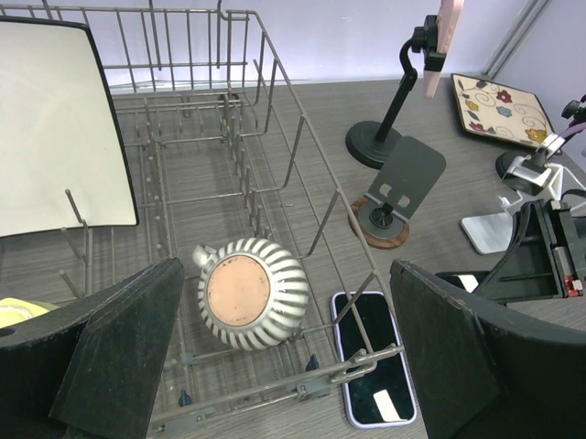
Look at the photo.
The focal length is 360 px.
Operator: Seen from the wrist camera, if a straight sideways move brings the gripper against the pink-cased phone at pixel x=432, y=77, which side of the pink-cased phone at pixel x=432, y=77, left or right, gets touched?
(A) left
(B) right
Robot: A
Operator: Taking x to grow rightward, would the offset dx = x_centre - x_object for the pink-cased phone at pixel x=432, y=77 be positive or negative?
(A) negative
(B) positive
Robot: A
